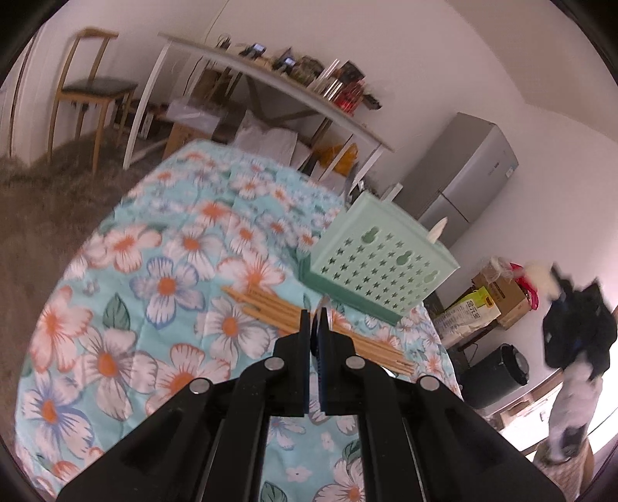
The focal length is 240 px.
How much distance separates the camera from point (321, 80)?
43.13 inches

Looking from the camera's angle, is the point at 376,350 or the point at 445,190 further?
the point at 445,190

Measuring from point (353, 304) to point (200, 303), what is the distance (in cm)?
20.9

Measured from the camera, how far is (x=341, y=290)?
314 mm

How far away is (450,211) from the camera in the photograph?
1.845m

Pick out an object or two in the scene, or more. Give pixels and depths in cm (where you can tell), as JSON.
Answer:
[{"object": "grey fridge", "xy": [464, 174], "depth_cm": 161.2}, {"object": "floral cloth", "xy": [155, 290], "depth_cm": 16.4}, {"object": "basket", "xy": [382, 263], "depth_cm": 28.8}, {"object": "chopsticks", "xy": [270, 309], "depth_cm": 22.9}, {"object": "wooden chair", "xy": [89, 89]}, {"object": "white utensil", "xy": [438, 232]}]

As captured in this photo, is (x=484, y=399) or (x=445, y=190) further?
(x=445, y=190)

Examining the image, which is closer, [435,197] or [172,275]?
[172,275]

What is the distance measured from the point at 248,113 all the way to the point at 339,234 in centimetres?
140.2

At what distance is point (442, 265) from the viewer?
286 mm

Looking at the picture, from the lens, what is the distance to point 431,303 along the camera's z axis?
1900mm

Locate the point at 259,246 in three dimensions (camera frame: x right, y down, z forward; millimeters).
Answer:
(-57, -16, 272)

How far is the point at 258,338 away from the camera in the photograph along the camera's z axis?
0.656 ft

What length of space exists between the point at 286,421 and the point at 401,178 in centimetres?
252.3

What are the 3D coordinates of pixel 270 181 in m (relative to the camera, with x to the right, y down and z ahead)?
(-0.070, -0.144, 0.414)

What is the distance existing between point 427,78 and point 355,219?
2414 mm

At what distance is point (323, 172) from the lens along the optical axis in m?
1.705

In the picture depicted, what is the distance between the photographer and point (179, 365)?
141mm
